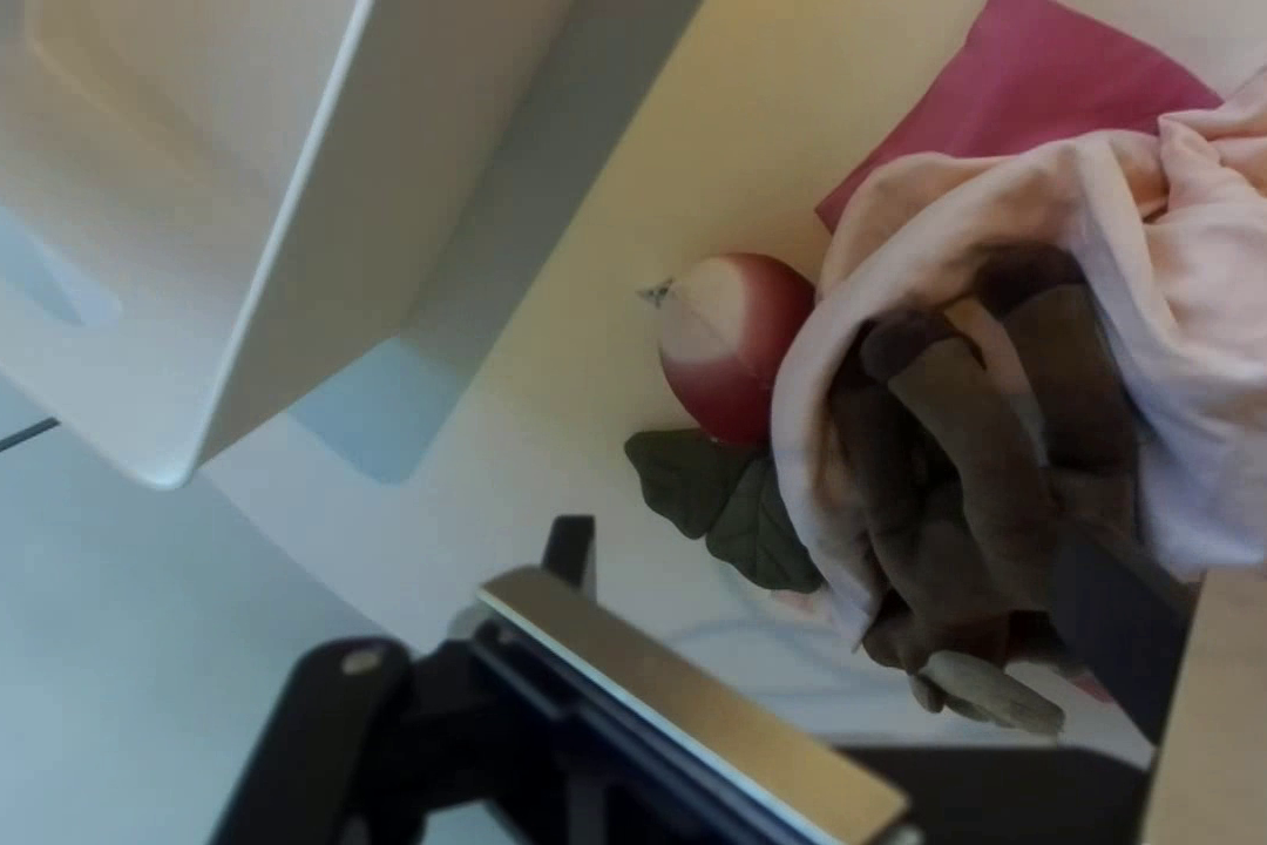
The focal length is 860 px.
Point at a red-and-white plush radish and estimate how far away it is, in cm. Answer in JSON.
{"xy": [738, 303], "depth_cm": 34.5}
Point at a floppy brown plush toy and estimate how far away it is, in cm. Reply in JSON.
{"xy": [973, 576], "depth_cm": 31.2}
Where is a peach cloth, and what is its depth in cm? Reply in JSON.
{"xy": [1218, 218], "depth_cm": 26.5}
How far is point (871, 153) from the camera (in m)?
0.354
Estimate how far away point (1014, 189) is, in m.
0.284
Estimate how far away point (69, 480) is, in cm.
74.9
